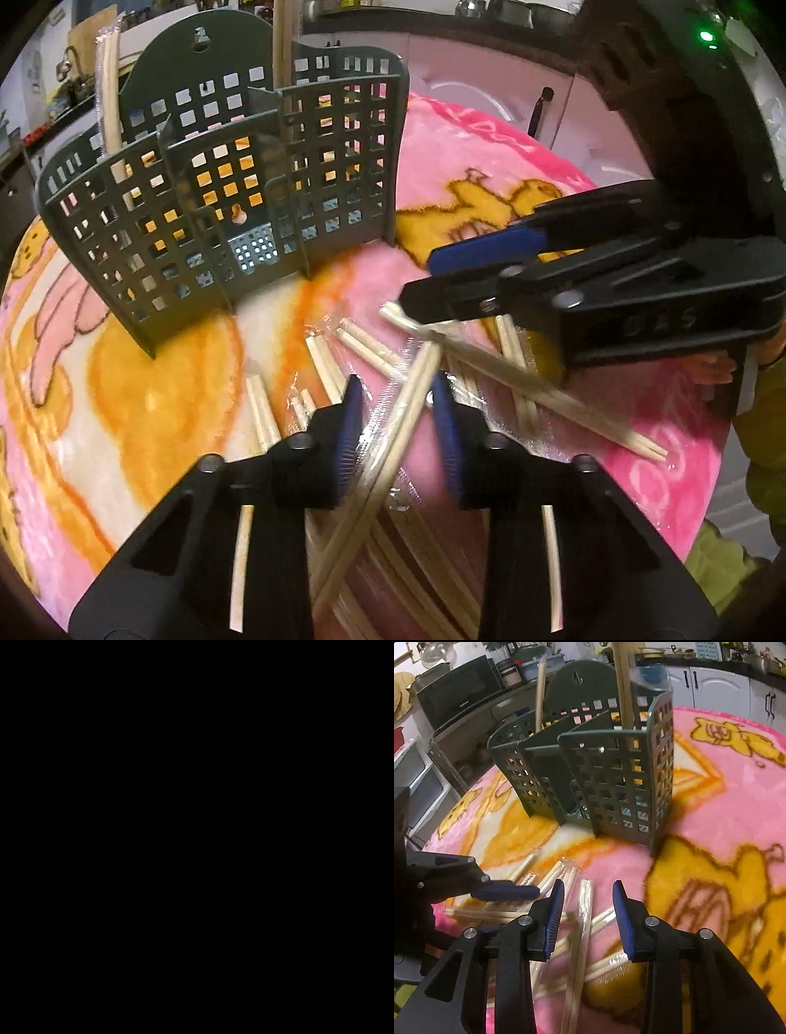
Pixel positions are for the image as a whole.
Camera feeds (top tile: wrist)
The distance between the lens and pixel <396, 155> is 0.15 m.
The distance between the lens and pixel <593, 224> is 0.11 m.
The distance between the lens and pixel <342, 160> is 0.14 m.
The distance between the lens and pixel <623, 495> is 0.05 m.
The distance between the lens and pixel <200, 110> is 0.12 m.
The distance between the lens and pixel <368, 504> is 0.10 m.
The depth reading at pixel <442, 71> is 0.46 m.
